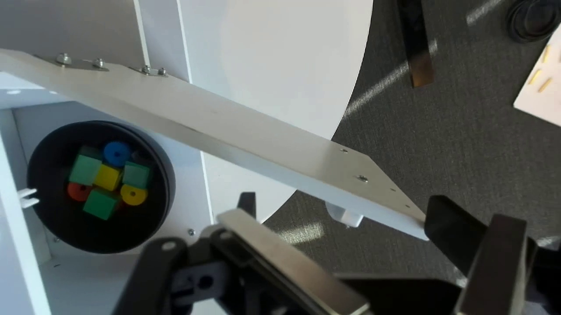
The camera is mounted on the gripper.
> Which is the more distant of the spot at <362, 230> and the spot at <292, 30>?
the spot at <362, 230>
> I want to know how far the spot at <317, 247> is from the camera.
136 centimetres
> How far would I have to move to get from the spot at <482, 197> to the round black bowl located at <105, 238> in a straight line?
131 centimetres
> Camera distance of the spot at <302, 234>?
135 centimetres
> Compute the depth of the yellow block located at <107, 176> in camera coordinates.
43 centimetres
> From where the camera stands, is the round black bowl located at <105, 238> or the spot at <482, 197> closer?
the round black bowl located at <105, 238>
